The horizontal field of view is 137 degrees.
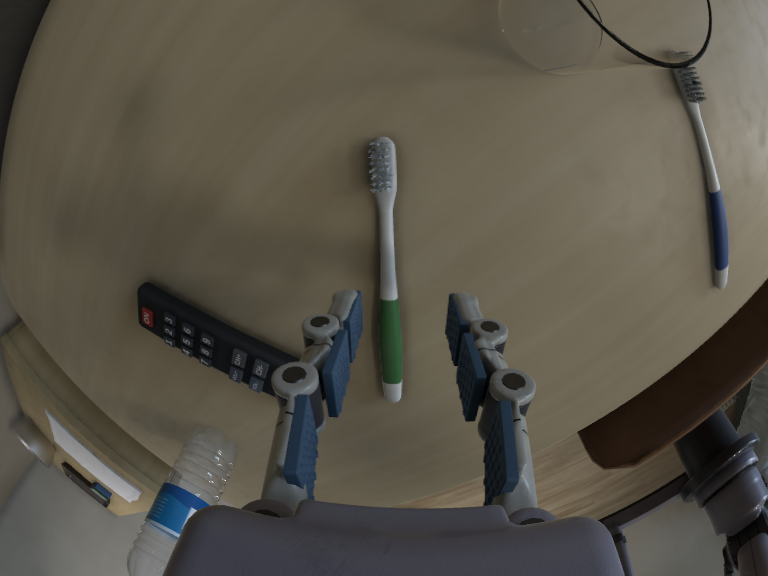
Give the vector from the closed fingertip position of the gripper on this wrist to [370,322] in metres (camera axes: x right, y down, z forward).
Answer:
(-0.018, 0.004, 0.076)

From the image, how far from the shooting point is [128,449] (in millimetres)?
482

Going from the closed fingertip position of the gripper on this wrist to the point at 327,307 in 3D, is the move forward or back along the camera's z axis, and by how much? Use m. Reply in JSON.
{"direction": "forward", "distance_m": 0.073}

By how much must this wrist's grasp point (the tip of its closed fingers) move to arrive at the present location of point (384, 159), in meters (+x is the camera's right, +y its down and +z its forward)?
(-0.009, -0.086, 0.021)

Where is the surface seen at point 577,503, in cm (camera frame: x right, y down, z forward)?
(170.7, 190.1, 203.0)

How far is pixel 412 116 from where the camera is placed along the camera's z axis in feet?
0.495

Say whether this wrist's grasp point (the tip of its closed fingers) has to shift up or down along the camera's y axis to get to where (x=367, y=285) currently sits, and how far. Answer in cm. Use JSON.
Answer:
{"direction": "up", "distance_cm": 2.1}

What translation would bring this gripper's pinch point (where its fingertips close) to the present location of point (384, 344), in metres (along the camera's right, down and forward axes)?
(-0.009, 0.018, 0.071)

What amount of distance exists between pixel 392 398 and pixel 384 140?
180mm

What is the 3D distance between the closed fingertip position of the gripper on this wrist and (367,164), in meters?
0.092

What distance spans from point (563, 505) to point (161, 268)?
10.328 ft

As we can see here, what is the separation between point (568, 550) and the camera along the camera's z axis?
3.2 cm

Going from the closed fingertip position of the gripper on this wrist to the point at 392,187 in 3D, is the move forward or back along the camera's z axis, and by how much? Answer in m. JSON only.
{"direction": "forward", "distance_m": 0.028}

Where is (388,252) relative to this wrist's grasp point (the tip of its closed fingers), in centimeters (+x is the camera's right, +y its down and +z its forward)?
(-0.6, -3.9, 4.4)

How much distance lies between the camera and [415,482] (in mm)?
317

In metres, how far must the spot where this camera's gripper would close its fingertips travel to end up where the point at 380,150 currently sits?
0.092

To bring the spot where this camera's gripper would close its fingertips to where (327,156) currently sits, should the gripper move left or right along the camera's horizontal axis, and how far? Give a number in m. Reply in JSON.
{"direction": "left", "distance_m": 0.040}

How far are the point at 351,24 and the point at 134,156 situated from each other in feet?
0.561

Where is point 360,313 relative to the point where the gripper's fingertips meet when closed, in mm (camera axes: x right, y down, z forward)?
(-20, -7, 14)

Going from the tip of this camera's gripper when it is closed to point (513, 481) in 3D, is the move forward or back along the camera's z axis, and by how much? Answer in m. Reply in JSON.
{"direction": "back", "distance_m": 0.078}
